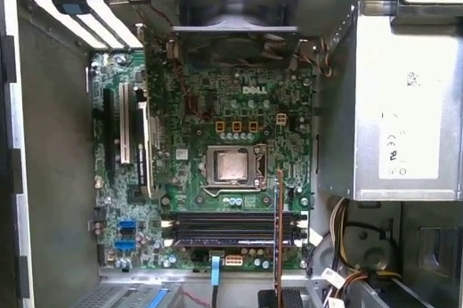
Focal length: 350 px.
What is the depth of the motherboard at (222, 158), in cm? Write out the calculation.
Real size: about 24.2 cm
Opposite edges: (94, 158), (311, 158)
Size in the image = 311 - 94 = 217 px
Distance from the camera = focal length * real size / size in the image = 350 * 24.2 / 217 = 39.0 cm
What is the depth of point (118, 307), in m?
0.340
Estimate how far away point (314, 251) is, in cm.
41.3
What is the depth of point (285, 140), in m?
0.391
